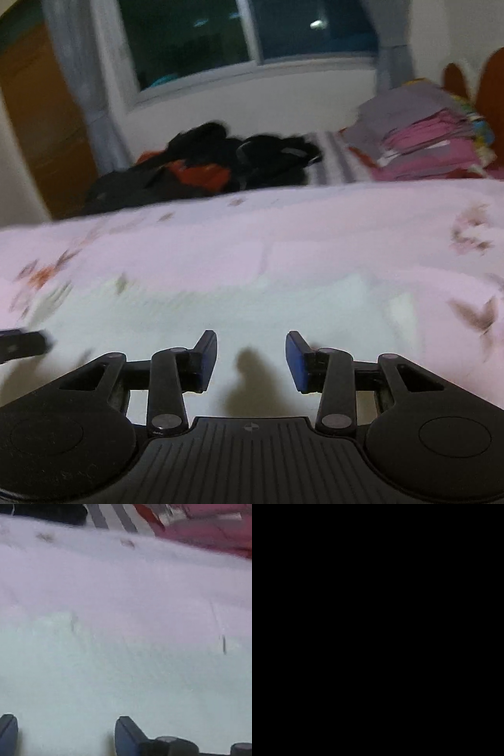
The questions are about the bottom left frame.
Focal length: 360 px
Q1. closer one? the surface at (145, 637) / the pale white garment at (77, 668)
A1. The pale white garment at (77, 668)

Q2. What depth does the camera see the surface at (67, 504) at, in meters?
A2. 1.055 meters

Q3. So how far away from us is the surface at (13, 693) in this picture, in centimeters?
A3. 20.6 centimeters

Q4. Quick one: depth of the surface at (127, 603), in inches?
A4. 12.6 inches

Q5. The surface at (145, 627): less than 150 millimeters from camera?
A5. No

